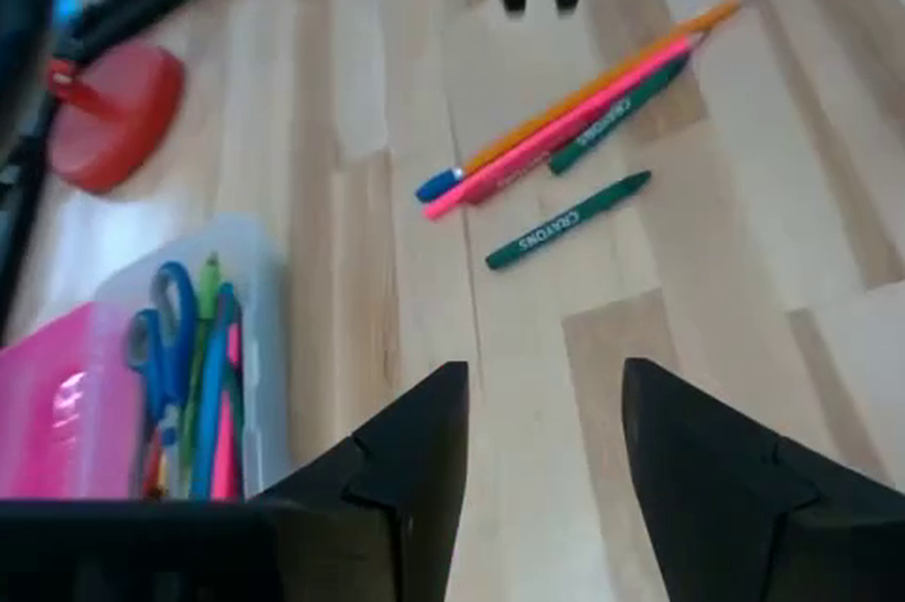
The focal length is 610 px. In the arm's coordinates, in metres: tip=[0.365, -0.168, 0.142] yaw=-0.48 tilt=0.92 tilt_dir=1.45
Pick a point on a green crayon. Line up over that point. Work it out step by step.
Green crayon: pixel (653, 83)
Going straight down, the gripper lands at: (689, 503)
Error right in the image ≈ 0.015 m (measured in the arm's xy plane; from this camera angle, the point appears left of the landing spot)
Error up in the image ≈ 0.195 m
Image right, in the arm's axes = (cos(yaw), sin(yaw)) = (cos(-0.48), sin(-0.48)) = (0.887, -0.462)
Image up, in the arm's axes = (-sin(yaw), cos(yaw)) = (0.462, 0.887)
Move = error right × image right + error up × image up = 0.015 × (0.887, -0.462) + 0.195 × (0.462, 0.887) = (0.103, 0.166) m
New position = tip + move = (0.365, -0.168) + (0.103, 0.166) = (0.468, -0.002) m
Distance to move = √(0.103² + 0.166²) = 0.195 m
Lined up to begin with (within 0.02 m)? 0.195 ≥ 0.02, so no
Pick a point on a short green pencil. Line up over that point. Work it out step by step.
Short green pencil: pixel (629, 185)
Going straight down, the gripper lands at: (689, 503)
Error right in the image ≈ -0.005 m
Error up in the image ≈ 0.141 m
Image right, in the arm's axes = (cos(yaw), sin(yaw)) = (cos(-0.48), sin(-0.48)) = (0.887, -0.462)
Image up, in the arm's axes = (-sin(yaw), cos(yaw)) = (0.462, 0.887)
Move = error right × image right + error up × image up = -0.005 × (0.887, -0.462) + 0.141 × (0.462, 0.887) = (0.061, 0.127) m
New position = tip + move = (0.365, -0.168) + (0.061, 0.127) = (0.426, -0.041) m
Distance to move = √(0.061² + 0.127²) = 0.141 m
Lined up to begin with (within 0.02 m)? 0.141 ≥ 0.02, so no
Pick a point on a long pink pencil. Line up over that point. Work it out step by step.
Long pink pencil: pixel (523, 157)
Going straight down, the gripper lands at: (689, 503)
Error right in the image ≈ -0.056 m
Error up in the image ≈ 0.175 m
Image right, in the arm's axes = (cos(yaw), sin(yaw)) = (cos(-0.48), sin(-0.48)) = (0.887, -0.462)
Image up, in the arm's axes = (-sin(yaw), cos(yaw)) = (0.462, 0.887)
Move = error right × image right + error up × image up = -0.056 × (0.887, -0.462) + 0.175 × (0.462, 0.887) = (0.031, 0.181) m
New position = tip + move = (0.365, -0.168) + (0.031, 0.181) = (0.396, 0.013) m
Distance to move = √(0.031² + 0.181²) = 0.184 m
Lined up to begin with (within 0.02 m)? 0.184 ≥ 0.02, so no
